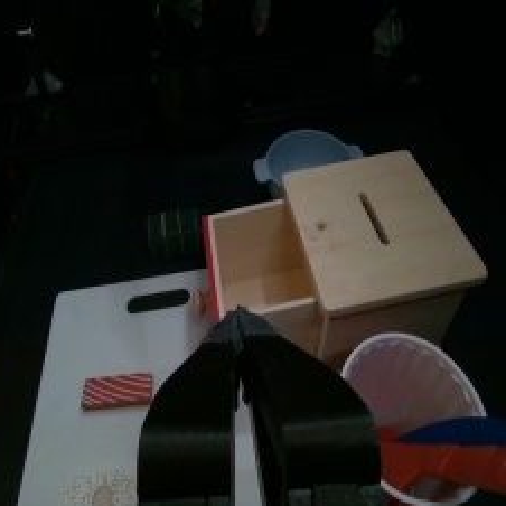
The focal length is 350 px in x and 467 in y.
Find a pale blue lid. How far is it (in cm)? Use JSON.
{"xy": [303, 157], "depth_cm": 53.6}
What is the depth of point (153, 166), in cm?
61.8
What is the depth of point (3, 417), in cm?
37.9
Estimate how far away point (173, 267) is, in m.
0.484
